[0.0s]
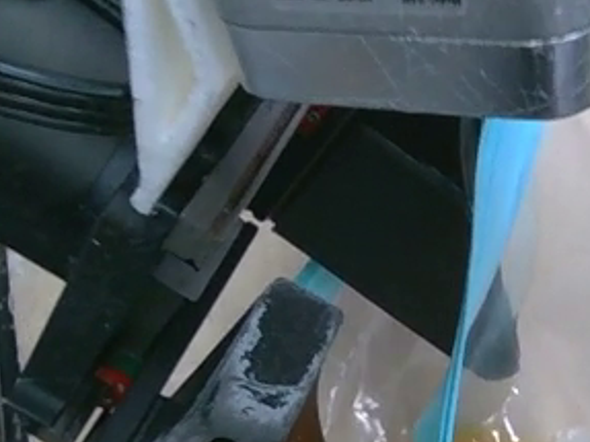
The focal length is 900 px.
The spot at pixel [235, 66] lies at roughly 10.9 centimetres from the camera.
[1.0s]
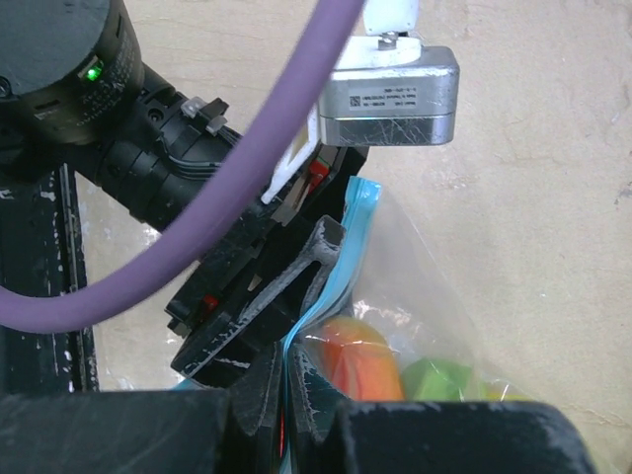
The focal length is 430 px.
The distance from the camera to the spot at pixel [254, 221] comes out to 15.3 centimetres.
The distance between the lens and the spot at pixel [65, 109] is 11.1 centimetres.
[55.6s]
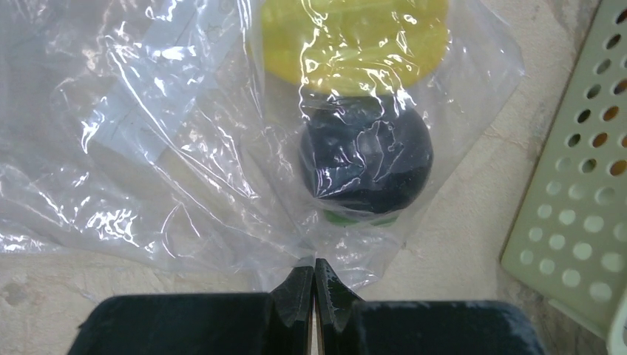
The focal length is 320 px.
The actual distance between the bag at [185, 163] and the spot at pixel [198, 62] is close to 5.7 centimetres.
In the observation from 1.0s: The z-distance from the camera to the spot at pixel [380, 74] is 12.9 centimetres.
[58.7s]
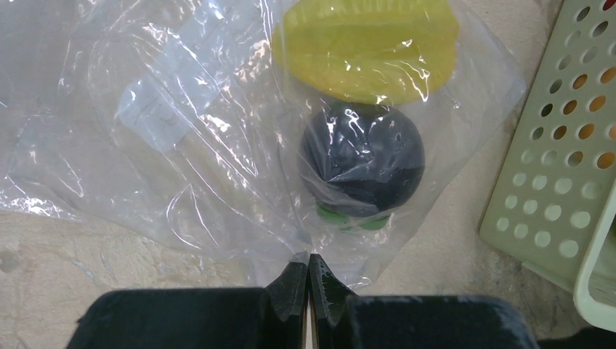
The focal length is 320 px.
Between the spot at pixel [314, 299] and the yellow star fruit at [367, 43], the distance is 12.3 centimetres.
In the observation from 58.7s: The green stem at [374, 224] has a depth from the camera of 16.9 centimetres.
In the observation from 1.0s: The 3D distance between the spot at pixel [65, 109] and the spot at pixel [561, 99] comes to 31.5 centimetres.
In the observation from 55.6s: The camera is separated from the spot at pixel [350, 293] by 9.4 centimetres.
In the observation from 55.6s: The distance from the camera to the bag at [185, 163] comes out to 18.3 centimetres.
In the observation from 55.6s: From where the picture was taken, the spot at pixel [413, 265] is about 21.0 centimetres away.
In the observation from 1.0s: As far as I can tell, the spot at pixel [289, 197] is 15.5 centimetres from the camera.
